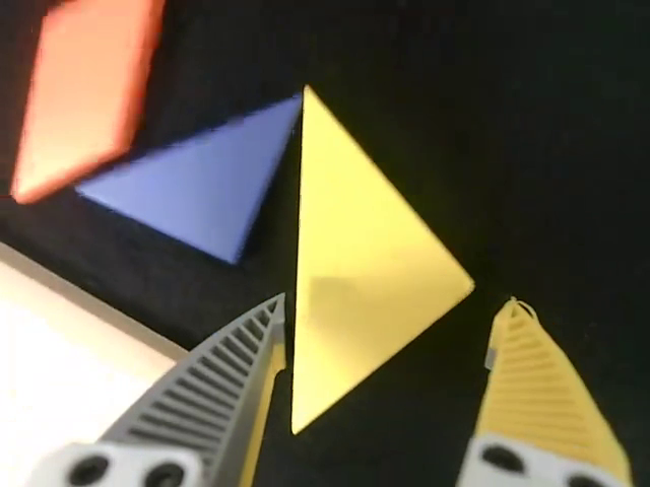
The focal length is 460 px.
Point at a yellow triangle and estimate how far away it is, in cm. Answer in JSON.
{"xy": [367, 285], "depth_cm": 12.6}
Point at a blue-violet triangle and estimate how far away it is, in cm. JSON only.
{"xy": [203, 183], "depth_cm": 13.0}
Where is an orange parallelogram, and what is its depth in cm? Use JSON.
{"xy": [85, 96], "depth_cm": 12.6}
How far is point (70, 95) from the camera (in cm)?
12.6
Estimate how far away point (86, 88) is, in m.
0.125
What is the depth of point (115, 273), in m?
0.138
